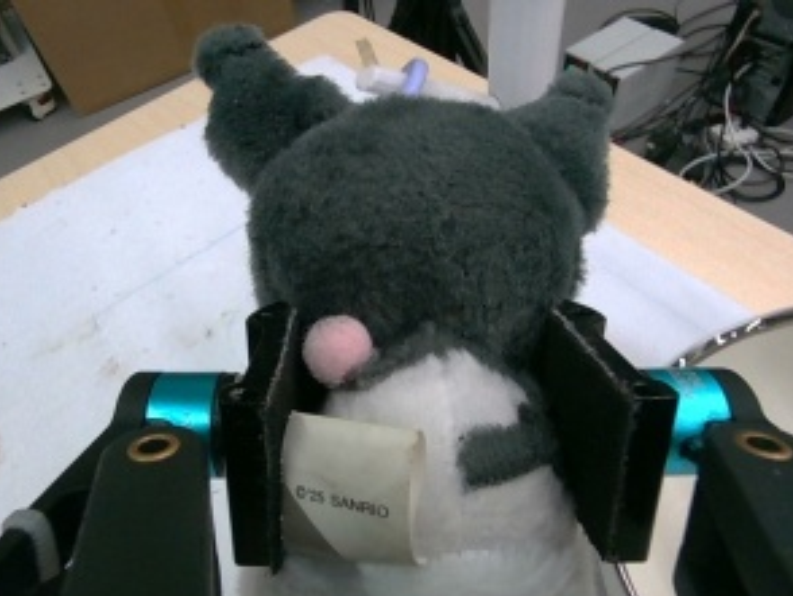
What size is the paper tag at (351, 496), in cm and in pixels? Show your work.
True size ≈ 1.8 cm
Opposite edges: (349, 560), (355, 422)
Size in pixels = sqrt((355 - 349)^2 + (560 - 422)^2) = 138 px
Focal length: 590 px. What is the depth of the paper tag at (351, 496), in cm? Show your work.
Distance = focal length * true size / size in pixels = 590 * 1.8 / 138 = 7.7 cm
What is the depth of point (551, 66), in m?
0.172
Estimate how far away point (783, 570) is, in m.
0.051
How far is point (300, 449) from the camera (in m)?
0.076
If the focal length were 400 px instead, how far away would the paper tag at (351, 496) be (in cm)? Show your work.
Distance = focal length * true size / size in pixels = 400 * 1.8 / 138 = 5.2 cm
